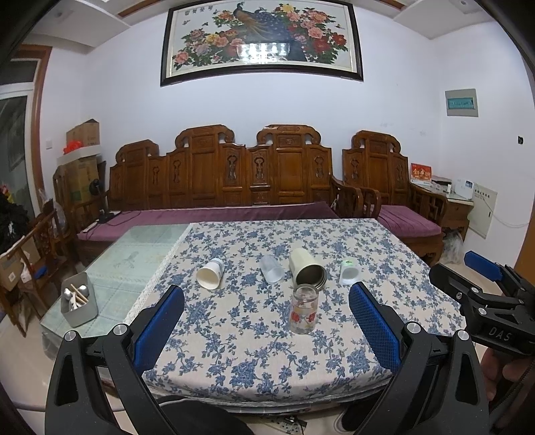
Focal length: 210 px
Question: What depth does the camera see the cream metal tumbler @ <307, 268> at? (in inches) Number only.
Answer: 21.5

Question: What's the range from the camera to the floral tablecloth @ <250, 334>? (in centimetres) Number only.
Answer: 41.7

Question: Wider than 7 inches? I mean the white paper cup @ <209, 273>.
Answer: no

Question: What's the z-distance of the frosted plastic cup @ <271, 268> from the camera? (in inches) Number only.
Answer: 22.4

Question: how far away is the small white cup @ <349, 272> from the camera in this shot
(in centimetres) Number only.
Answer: 55.5

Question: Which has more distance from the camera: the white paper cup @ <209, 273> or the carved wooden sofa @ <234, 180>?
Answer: carved wooden sofa

